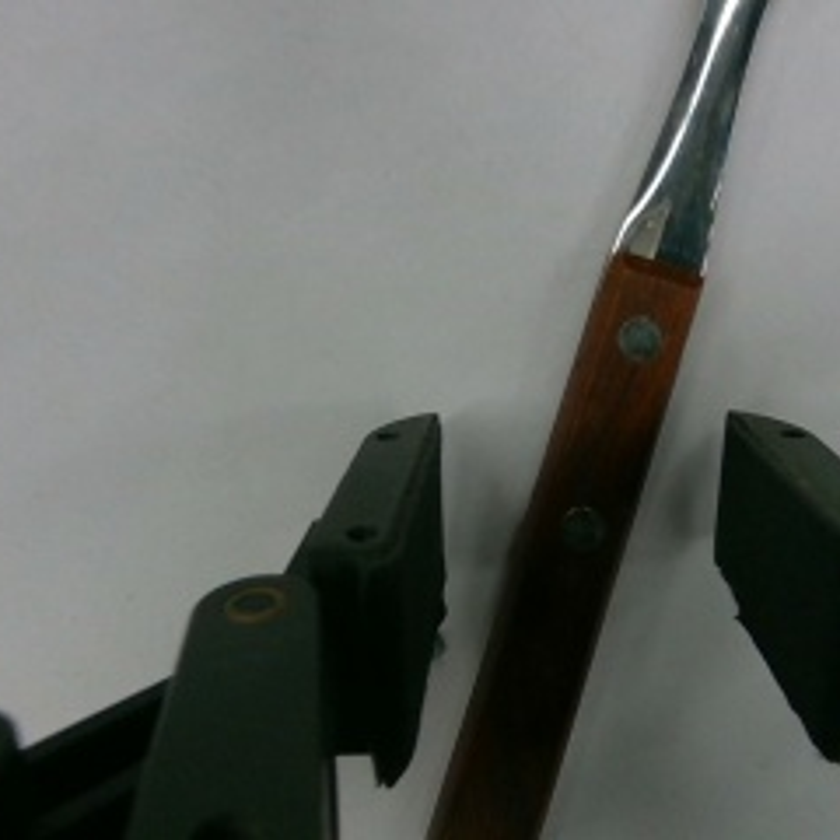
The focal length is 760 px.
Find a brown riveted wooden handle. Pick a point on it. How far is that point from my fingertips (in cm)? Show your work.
Where the fingertips would meet: pixel (586, 470), depth ≈ 11.4 cm
Brown riveted wooden handle: pixel (610, 411), depth ≈ 9.1 cm
Ahead = object depth − fingertip depth = 9.1 − 11.4 = -2.3 cm
Right of the fingertips ≈ 0.1 cm
Down from the fingertips ≈ -0.9 cm
Distance = √(ahead² + right² + down²) = √((-2.3)² + 0.1² + (-0.9)²) = 2.5 cm
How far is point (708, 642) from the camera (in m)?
0.119
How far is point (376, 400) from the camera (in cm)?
11.4
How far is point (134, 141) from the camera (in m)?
0.109
